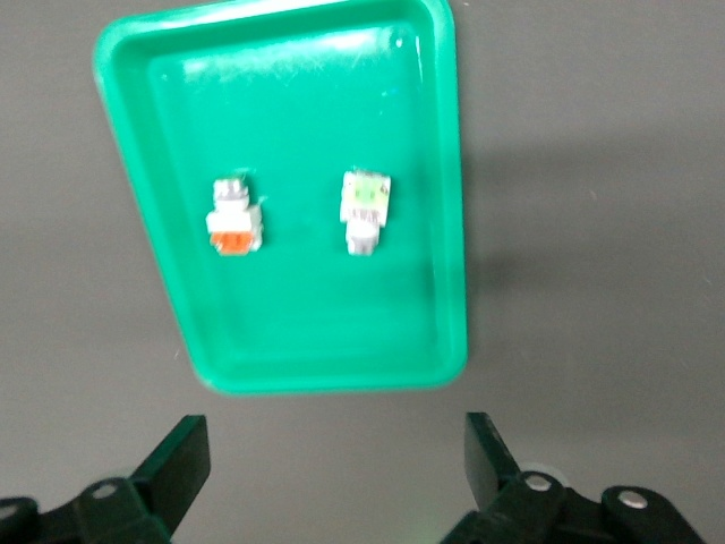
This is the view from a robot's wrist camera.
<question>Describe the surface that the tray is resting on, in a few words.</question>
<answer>A plain grey flat surface</answer>
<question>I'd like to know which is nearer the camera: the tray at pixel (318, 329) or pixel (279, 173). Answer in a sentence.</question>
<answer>Pixel (279, 173) is the nearer one.</answer>
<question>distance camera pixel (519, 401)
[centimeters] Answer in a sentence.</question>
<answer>That's 44.7 centimetres.</answer>
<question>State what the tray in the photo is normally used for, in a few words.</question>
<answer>Holding or carrying small items</answer>
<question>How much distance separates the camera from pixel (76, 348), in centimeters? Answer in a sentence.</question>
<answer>It's roughly 47.3 centimetres from the lens.</answer>
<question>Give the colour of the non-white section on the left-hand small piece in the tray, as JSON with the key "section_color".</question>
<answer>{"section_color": "orange"}</answer>
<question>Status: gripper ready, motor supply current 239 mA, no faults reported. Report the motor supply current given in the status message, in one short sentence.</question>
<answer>The motor supply current is 239 mA.</answer>
